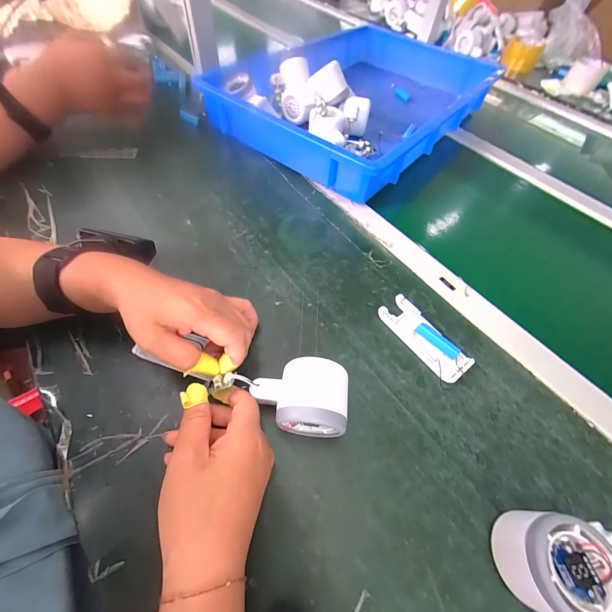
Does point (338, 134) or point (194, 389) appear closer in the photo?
point (194, 389)

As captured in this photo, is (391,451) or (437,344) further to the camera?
(437,344)

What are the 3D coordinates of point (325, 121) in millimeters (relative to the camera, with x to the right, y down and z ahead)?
(31, -294, 452)

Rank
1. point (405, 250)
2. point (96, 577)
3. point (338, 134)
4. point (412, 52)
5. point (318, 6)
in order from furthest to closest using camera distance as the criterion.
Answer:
point (318, 6)
point (412, 52)
point (338, 134)
point (405, 250)
point (96, 577)

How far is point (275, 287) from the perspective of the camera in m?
0.346

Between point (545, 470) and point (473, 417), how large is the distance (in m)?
0.069

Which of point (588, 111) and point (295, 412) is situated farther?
point (588, 111)

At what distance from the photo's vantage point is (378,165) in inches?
14.08

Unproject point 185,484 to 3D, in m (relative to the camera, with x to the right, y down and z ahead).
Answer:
(-0.074, 0.110, 0.174)

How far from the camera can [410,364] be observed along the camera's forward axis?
0.995 ft

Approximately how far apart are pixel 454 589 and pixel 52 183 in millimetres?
655

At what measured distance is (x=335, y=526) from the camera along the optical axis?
0.225 m

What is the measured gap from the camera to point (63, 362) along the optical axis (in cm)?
28.0

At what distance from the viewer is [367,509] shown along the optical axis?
23.2 cm

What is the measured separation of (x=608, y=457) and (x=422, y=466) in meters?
0.178

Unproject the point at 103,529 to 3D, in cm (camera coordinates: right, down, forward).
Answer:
(-15.1, 16.7, 21.2)

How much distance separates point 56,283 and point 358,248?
0.327 m

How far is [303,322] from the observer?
12.78 inches

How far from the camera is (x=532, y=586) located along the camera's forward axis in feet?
0.668

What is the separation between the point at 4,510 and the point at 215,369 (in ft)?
0.515

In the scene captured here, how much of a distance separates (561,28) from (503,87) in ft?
0.868

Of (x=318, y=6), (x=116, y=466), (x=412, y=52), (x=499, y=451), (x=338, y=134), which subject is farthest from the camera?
(x=318, y=6)

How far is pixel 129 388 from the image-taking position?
27.0cm
